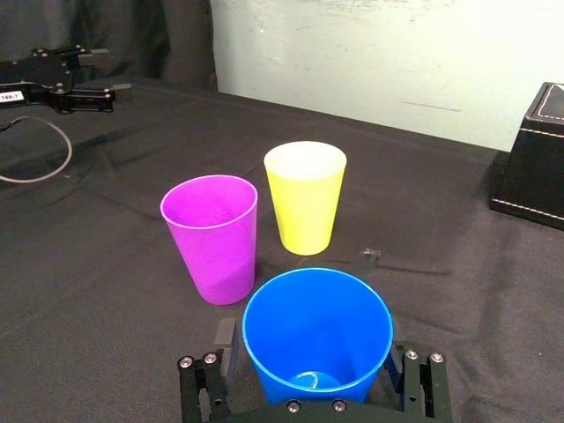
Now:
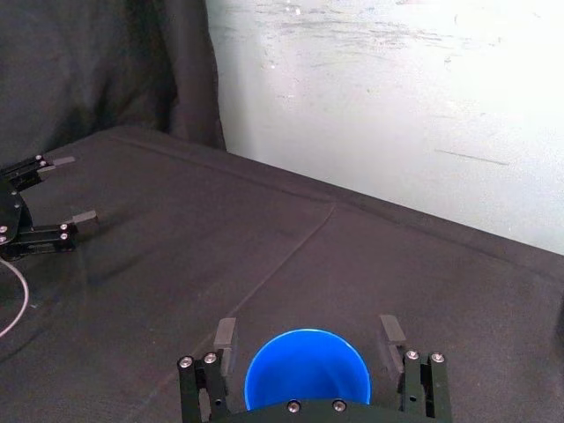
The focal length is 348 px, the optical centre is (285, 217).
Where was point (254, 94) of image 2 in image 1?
[243, 58]
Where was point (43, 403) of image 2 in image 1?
[87, 224]
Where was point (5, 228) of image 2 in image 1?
[61, 84]
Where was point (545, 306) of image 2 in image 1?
[475, 172]
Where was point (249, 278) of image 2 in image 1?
[248, 161]
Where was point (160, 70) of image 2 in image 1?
[160, 25]
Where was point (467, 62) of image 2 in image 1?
[428, 20]
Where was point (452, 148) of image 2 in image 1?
[415, 99]
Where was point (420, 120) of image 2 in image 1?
[390, 74]
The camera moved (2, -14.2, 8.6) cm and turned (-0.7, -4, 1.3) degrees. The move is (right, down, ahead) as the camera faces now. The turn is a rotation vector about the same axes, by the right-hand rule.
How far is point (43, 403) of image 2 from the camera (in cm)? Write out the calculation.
In image 1: (87, 224)
Lens distortion: small
Without the rotation = (87, 224) rotated by (0.7, 4, -1.3) degrees = (118, 224)
Parallax in y = 224 − 403 = -179 px
Pixels from centre = 224 − 217 = 7 px
Depth = (focal length × move down − pixels from centre × move ahead) / parallax = (348 × (-14.2) − 7 × 8.6) / (-179) = (-4941.6 − 60.2) / (-179) = -5001.8 / (-179) = 27.9 cm
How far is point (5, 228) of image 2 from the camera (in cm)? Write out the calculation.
In image 1: (61, 84)
Lens distortion: small
Without the rotation = (61, 84) rotated by (0.7, 4, -1.3) degrees = (90, 89)
Parallax in y = 89 − 228 = -139 px
Pixels from centre = 89 − 217 = -128 px
Depth = (focal length × move down − pixels from centre × move ahead) / parallax = (348 × (-14.2) − (-128) × 8.6) / (-139) = (-4941.6 − (-1100.8)) / (-139) = -3840.8 / (-139) = 27.6 cm
